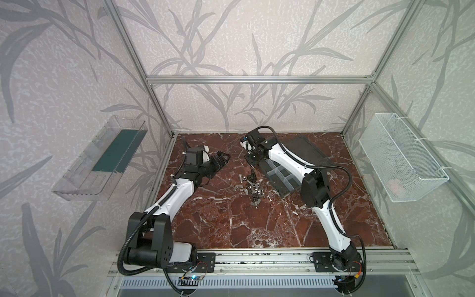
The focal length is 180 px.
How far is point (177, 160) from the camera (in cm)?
109.7
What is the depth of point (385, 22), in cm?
78.7
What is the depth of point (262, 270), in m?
0.744
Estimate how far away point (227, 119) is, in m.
1.209
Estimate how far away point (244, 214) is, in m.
0.883
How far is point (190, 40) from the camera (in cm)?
84.0
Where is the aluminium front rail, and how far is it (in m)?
(225, 263), 0.766 m
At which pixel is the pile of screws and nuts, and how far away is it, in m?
(250, 186), 0.969 m
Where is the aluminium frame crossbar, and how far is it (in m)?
(160, 79), 0.962 m
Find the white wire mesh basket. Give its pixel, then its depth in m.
(413, 177), 0.615 m
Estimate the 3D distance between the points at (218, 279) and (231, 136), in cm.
78.6
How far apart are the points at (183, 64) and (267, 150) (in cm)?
63.0
